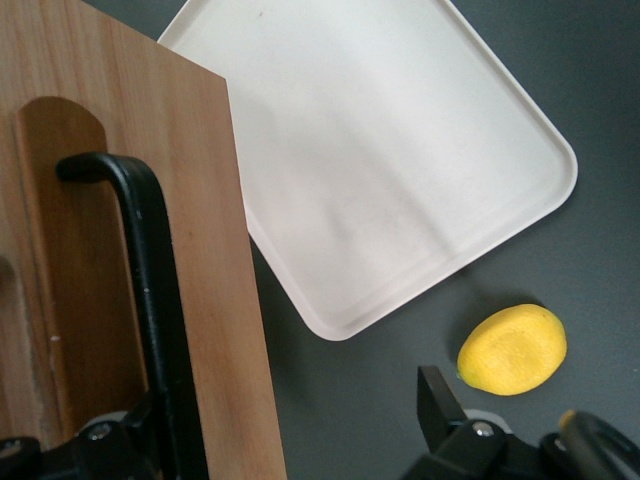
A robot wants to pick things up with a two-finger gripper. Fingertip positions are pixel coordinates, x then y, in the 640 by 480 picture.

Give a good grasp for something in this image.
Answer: [[469, 304], [559, 378]]

